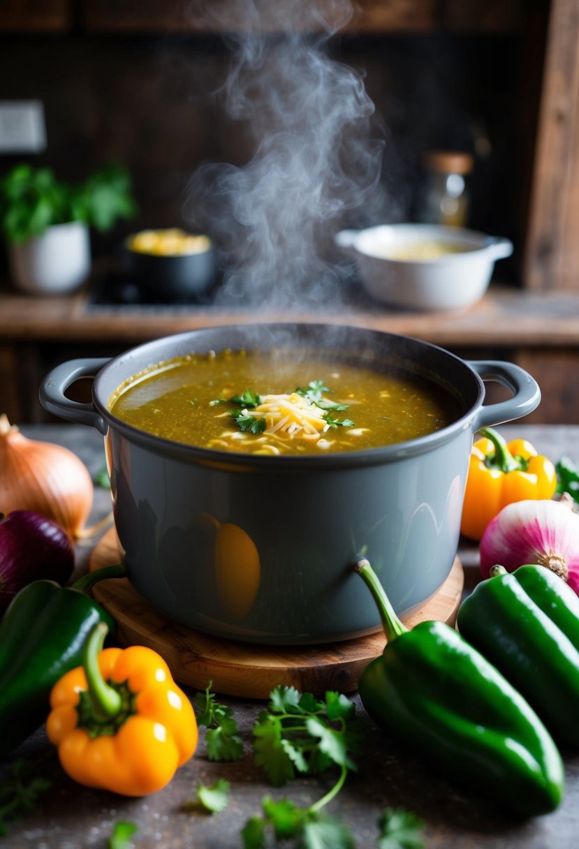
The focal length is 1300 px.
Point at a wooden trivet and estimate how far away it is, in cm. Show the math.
Pixel: (249, 658)
Endpoints: (119, 630), (453, 622)
Size in pixels = sqrt((453 - 119)**2 + (630 - 622)**2) = 334 px
Actual size ~ 19.6 cm
Distance from the camera = focal length * actual size / size in pixels = 1300 * 19.6 / 334 = 76.3 cm
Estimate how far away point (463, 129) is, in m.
1.82
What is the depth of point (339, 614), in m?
0.75
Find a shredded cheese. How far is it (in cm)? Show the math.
Pixel: (290, 415)
Endpoints: (242, 410), (329, 425)
Size in pixels = sqrt((329 - 242)**2 + (425 - 410)**2) = 88 px
Actual size ~ 5.8 cm
Distance from the camera = focal length * actual size / size in pixels = 1300 * 5.8 / 88 = 85.7 cm
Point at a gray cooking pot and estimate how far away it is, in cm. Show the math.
Pixel: (288, 503)
Endpoints: (114, 510), (536, 405)
Size in pixels = sqrt((536 - 114)**2 + (510 - 405)**2) = 435 px
Actual size ~ 24.9 cm
Distance from the camera = focal length * actual size / size in pixels = 1300 * 24.9 / 435 = 74.4 cm
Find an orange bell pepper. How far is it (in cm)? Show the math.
Pixel: (121, 720)
Endpoints: (86, 640), (154, 791)
Size in pixels = sqrt((154 - 86)**2 + (791 - 640)**2) = 166 px
Actual size ~ 8.6 cm
Distance from the camera = focal length * actual size / size in pixels = 1300 * 8.6 / 166 = 67.3 cm
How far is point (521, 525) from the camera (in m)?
0.82
